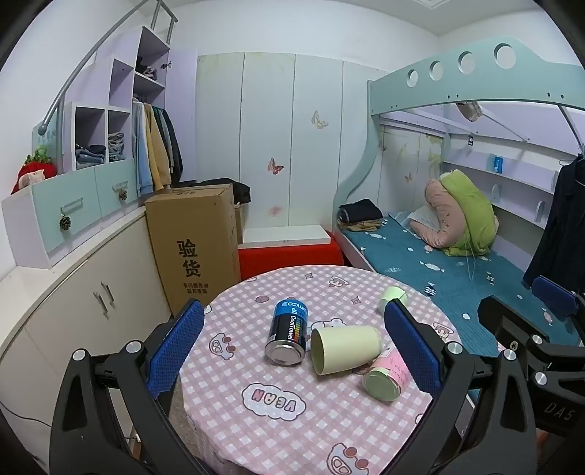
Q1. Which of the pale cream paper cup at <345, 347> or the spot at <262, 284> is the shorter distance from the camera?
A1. Should be the pale cream paper cup at <345, 347>.

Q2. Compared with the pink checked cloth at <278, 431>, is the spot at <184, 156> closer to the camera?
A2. No.

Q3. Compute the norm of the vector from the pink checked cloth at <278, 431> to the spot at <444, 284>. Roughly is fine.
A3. approx 114cm

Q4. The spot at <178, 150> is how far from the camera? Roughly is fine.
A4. About 141cm.

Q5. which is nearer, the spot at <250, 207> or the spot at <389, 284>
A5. The closer one is the spot at <389, 284>.

